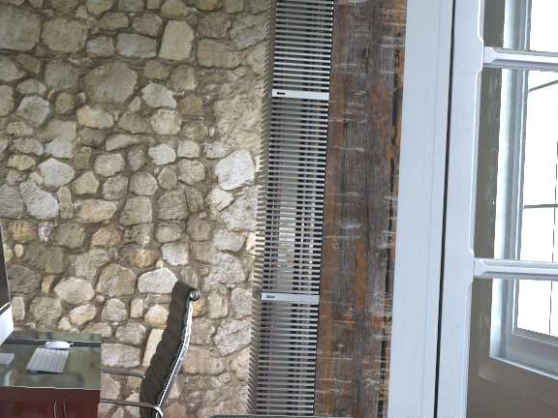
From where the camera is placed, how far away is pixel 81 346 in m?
3.29

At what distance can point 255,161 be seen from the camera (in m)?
4.70

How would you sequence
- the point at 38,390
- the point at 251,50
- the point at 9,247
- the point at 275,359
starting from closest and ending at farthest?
the point at 275,359 < the point at 38,390 < the point at 9,247 < the point at 251,50

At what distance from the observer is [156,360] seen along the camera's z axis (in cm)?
301

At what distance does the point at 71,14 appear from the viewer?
14.8 ft

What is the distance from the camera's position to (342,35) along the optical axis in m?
1.72

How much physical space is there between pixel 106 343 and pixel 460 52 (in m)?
3.20

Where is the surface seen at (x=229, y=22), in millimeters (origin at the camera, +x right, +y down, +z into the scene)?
(-274, -1019, 4688)

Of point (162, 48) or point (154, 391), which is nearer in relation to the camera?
point (154, 391)

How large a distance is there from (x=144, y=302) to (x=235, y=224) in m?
0.65

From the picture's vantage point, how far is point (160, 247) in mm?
4580

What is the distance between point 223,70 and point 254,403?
3213 millimetres

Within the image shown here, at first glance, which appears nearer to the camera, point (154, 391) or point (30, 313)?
point (154, 391)

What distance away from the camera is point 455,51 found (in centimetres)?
178

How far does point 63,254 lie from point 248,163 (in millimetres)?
1117

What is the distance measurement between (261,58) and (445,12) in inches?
119

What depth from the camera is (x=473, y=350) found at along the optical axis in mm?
1786

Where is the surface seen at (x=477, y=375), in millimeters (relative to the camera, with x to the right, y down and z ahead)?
(398, 339, 1786)

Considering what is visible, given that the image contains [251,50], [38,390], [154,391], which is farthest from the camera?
[251,50]

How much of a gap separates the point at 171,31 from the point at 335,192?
3.12m

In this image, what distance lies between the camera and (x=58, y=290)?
4458 mm

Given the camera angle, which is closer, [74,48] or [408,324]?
[408,324]

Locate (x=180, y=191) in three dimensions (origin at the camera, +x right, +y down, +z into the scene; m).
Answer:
(-0.53, -0.10, 4.62)
